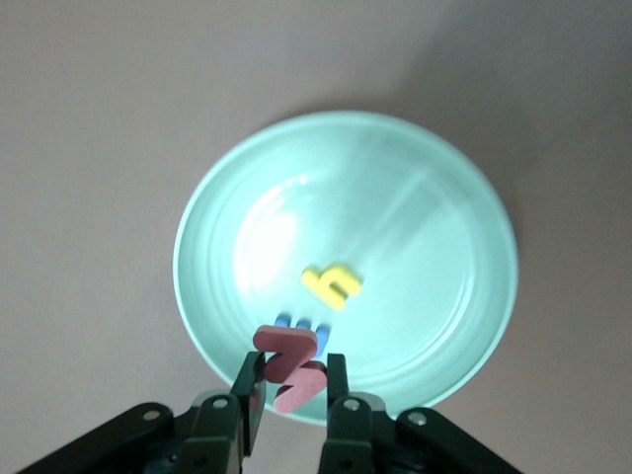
How far is the red foam letter at (288, 366) from where the picture was taken, in m? Number only.
0.147

What's the difference between how far the spot at (52, 323) is and how far the spot at (434, 286) is from the camera, in m? Number only.
0.041

Distance of the spot at (545, 292) from camera < 0.12 m?
Nope

The spot at (162, 380) is how far from the camera, in m? Number only.
0.290

Based on this photo, what's the distance between the spot at (162, 380) and the spot at (514, 23), in m? Number only.
0.326

From where this photo was taken, how far away is the spot at (574, 116), in m? Number only.
0.209

What's the length of the vector from the red foam letter at (288, 366) to the spot at (52, 323), in m? Number only.
0.230

The spot at (434, 286) and the spot at (545, 292): distance, in m? Number only.
0.073

